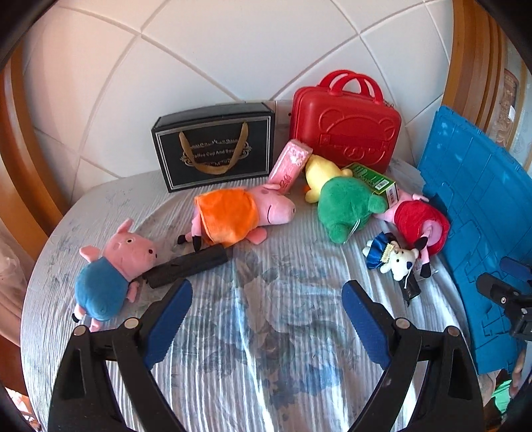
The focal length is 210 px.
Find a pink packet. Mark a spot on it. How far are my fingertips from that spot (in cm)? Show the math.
Where the fingertips would meet: at (264, 278), depth ≈ 13.1 cm
Pink packet: at (289, 163), depth ≈ 38.9 cm
Forward = object depth - fingertip depth = 38.9 - 13.1 = 25.8 cm
Right of the fingertips ≈ 4.9 cm
Down from the fingertips ≈ -15.6 cm
Total distance = sqrt(forward^2 + right^2 + down^2) = sqrt(25.8^2 + 4.9^2 + (-15.6)^2) = 30.5 cm
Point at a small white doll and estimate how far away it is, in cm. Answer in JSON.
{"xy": [399, 259], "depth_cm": 29.1}
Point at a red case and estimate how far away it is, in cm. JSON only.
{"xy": [346, 123], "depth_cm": 40.0}
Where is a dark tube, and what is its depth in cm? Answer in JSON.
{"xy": [190, 266], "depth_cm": 31.3}
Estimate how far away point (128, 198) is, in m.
0.464
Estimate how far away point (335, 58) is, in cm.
40.4
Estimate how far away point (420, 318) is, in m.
0.265
